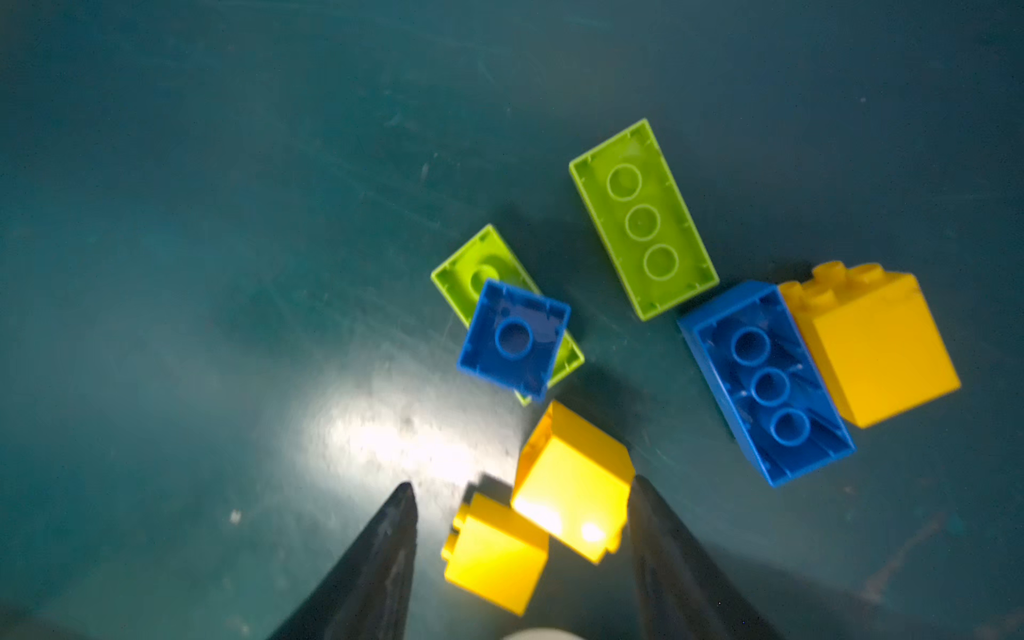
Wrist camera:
### A box must be placed so both the blue brick at pixel (517, 327) and the yellow lego at pixel (862, 316) are to its left in the image. Which one should it sit just beside, the blue brick at pixel (517, 327) or the yellow lego at pixel (862, 316)?
[1] the blue brick
[2] the yellow lego
2

### If the blue brick at pixel (517, 327) were pushed straight toward the yellow lego at pixel (862, 316), which way would it move from the camera's view, right or left?
[1] left
[2] right
2

